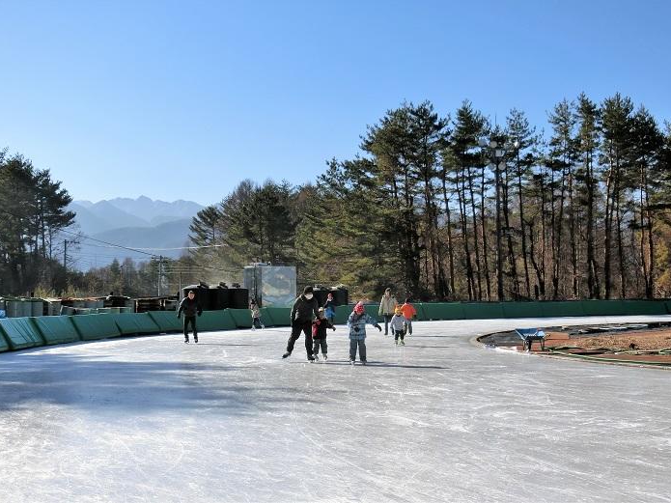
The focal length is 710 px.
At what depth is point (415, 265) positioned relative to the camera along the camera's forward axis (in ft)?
220

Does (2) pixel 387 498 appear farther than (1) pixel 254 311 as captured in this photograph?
No

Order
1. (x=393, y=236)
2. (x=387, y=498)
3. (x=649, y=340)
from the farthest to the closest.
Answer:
(x=393, y=236) > (x=649, y=340) > (x=387, y=498)

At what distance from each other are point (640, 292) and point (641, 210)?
972 cm

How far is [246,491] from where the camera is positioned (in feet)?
18.8

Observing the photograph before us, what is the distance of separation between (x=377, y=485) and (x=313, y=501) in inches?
28.3

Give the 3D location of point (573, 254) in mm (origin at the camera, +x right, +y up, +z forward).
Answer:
(23756, -289, 70332)

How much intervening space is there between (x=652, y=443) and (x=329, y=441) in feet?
11.5

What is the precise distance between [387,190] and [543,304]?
67.7ft

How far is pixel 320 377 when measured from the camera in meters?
13.9

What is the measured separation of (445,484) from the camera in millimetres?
5988

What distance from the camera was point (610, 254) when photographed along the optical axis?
230 ft

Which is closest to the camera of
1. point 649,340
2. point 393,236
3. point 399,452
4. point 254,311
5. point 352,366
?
point 399,452

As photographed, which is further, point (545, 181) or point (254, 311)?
point (545, 181)

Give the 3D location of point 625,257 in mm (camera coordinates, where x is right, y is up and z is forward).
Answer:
(30625, -613, 74668)

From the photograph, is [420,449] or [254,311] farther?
[254,311]

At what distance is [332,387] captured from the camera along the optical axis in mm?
12453

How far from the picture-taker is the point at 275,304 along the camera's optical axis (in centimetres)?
4617

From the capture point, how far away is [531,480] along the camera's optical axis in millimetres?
6127

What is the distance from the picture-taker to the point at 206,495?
561 centimetres

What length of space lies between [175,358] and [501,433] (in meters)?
11.9

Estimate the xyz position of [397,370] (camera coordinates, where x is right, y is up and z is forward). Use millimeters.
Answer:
(1344, -2583, 15341)

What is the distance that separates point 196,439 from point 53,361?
11.4 meters
